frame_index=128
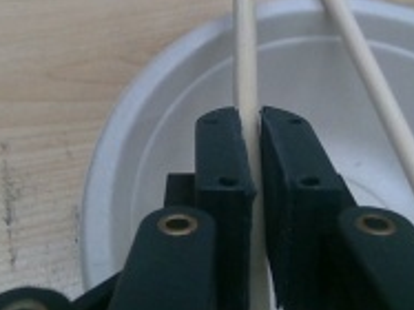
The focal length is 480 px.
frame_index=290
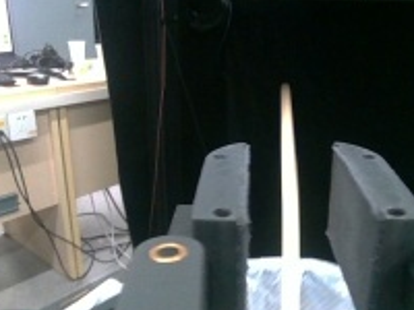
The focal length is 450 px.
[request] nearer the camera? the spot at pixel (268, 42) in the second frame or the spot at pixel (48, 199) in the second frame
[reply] the spot at pixel (268, 42) in the second frame
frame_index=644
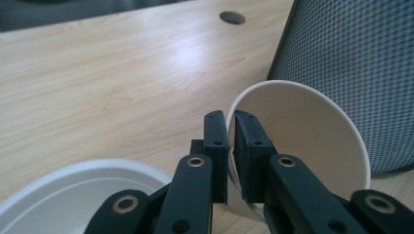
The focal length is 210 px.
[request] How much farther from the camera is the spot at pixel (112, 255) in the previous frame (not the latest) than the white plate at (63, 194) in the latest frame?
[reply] 174.7 cm
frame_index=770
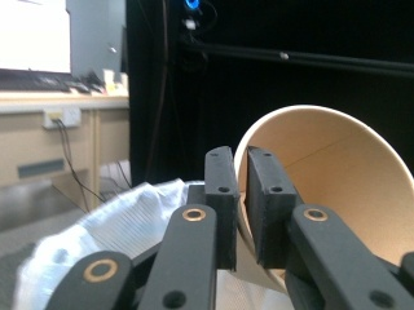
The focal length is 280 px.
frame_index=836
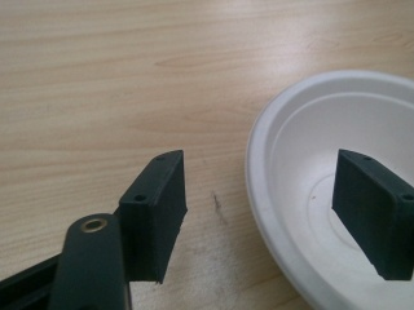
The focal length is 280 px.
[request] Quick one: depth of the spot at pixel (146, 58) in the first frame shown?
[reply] about 18.9 cm
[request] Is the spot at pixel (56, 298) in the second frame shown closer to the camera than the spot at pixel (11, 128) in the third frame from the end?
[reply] no
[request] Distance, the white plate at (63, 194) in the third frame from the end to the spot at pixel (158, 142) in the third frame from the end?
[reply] about 9.1 cm
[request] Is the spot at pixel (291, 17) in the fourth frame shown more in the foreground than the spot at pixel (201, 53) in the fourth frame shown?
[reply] yes
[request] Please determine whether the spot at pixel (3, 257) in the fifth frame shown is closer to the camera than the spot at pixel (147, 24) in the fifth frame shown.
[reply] yes
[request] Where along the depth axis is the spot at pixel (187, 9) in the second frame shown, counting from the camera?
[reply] about 136.2 cm
